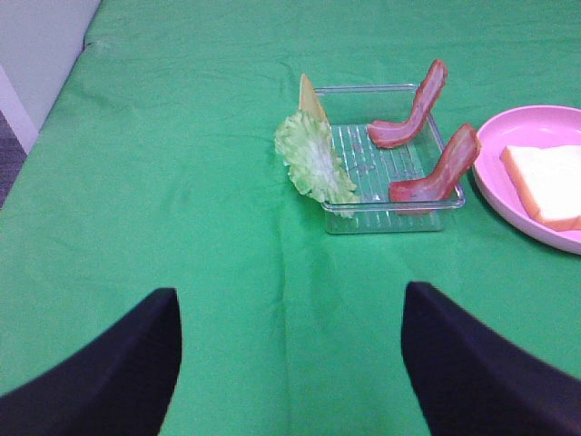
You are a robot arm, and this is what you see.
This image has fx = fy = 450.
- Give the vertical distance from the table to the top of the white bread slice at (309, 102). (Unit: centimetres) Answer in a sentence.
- The top of the white bread slice at (309, 102) is 7.2 centimeters above the table.
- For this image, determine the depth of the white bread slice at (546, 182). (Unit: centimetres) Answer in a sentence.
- The distance from the camera to the white bread slice at (546, 182) is 46.3 centimeters.
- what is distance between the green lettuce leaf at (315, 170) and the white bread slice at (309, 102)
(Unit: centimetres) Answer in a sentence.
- Measured point to point, the green lettuce leaf at (315, 170) and the white bread slice at (309, 102) are 9.9 centimeters apart.
